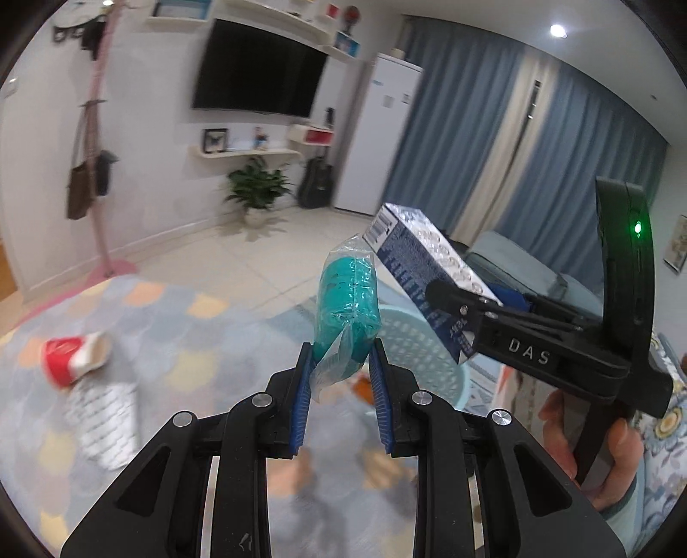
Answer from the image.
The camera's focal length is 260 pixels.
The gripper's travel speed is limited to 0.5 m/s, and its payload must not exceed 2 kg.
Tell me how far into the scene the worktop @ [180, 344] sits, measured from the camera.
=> 0.24 meters
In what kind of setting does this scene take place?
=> The scene takes place in a furnished room inside a home.
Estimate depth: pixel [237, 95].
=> 1.26 meters
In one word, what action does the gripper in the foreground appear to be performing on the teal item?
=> Grasping
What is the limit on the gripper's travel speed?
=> 0.5 m/s
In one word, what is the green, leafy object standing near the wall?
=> Plant
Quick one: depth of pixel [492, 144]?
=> 1.96 meters
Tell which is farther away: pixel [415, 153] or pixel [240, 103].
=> pixel [415, 153]
